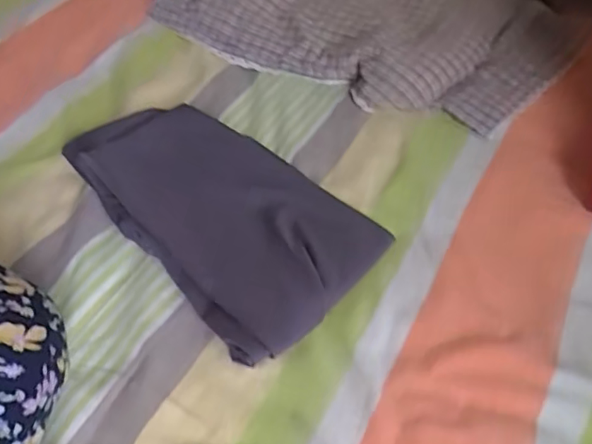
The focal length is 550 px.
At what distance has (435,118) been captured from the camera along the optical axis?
0.635 meters

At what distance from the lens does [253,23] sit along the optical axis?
0.671 m

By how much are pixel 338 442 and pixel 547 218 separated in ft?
0.997

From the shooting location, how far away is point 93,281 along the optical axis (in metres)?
0.469

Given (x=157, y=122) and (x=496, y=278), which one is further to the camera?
(x=157, y=122)

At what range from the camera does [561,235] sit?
1.732 feet

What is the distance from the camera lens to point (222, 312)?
1.447 feet

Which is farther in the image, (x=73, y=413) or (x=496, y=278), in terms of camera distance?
(x=496, y=278)

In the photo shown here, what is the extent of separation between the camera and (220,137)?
0.570 m

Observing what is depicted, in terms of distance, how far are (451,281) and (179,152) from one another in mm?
285

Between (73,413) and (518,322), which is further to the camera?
(518,322)

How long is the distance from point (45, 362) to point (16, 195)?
23.1 centimetres

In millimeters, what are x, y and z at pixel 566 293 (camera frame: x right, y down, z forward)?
(241, 63, 493)

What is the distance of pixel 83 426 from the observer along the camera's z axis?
1.291 feet

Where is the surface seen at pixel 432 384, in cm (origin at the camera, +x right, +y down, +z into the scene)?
(10.6, 12.6, 42.9)

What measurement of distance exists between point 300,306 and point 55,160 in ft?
0.961

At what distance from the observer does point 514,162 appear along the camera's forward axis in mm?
594

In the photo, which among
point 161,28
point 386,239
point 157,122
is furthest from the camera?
point 161,28

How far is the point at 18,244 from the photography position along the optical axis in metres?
0.493

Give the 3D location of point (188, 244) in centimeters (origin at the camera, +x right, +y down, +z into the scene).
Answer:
(-9.2, 2.0, 47.4)

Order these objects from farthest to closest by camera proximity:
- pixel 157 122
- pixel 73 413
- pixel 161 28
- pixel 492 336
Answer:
pixel 161 28
pixel 157 122
pixel 492 336
pixel 73 413

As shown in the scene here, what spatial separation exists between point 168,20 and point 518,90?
0.448 meters

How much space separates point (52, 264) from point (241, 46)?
1.179 feet
